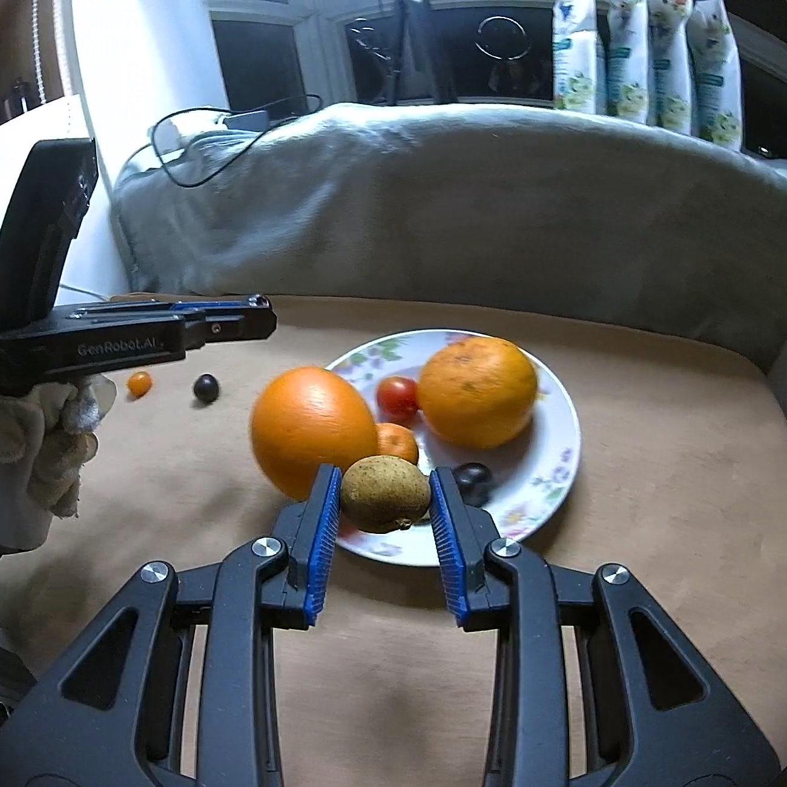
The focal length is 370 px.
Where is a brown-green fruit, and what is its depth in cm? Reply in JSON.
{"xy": [385, 494], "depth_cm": 11.6}
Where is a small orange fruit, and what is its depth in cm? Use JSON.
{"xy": [140, 382], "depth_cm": 33.5}
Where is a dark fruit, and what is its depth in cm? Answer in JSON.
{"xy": [207, 387], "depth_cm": 30.7}
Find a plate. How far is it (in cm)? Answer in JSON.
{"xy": [566, 459], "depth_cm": 18.6}
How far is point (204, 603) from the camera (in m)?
0.062
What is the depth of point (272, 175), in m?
0.304
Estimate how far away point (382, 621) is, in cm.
16.1
